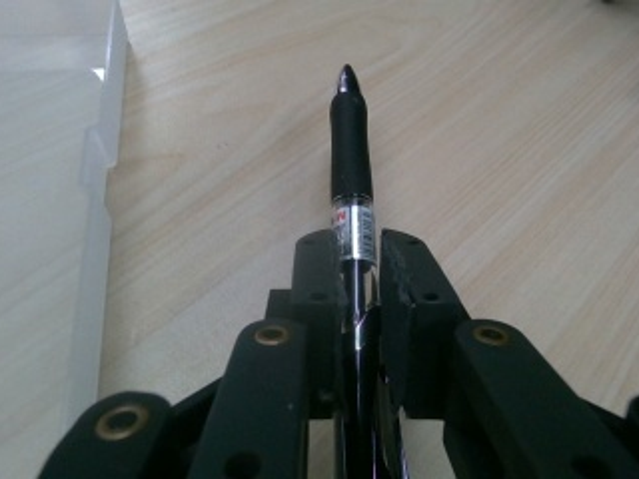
Input: What's the camera's distance to pixel 234,292?
Output: It's roughly 13.1 centimetres from the lens.
Input: At what distance from the camera does the black pen appear?
Output: The camera is 12.2 centimetres from the black pen.
Input: What distance separates pixel 182,30 from pixel 604,354?
Output: It comes to 20.1 centimetres.
